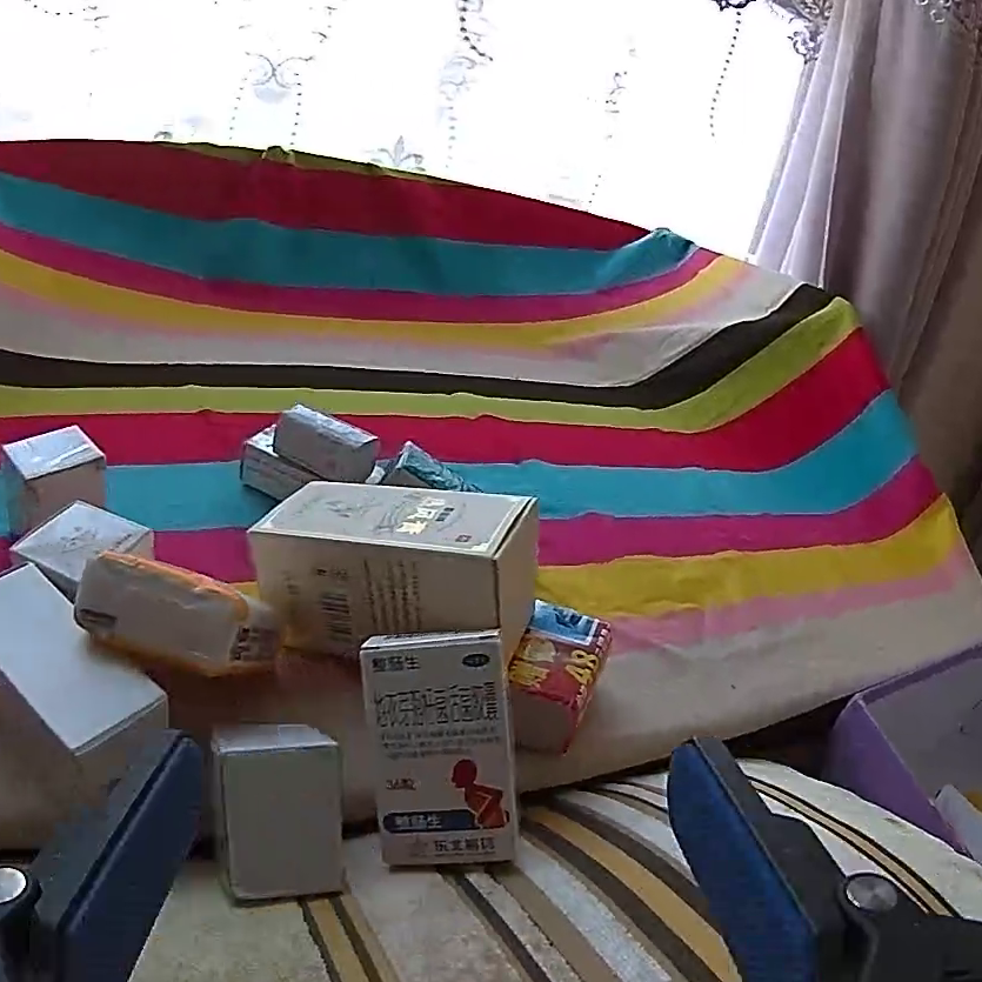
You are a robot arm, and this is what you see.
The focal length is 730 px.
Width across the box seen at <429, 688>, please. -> 3.9 centimeters
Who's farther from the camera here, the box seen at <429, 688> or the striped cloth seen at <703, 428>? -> the striped cloth
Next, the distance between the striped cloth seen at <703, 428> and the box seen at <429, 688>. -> 49.8 centimeters
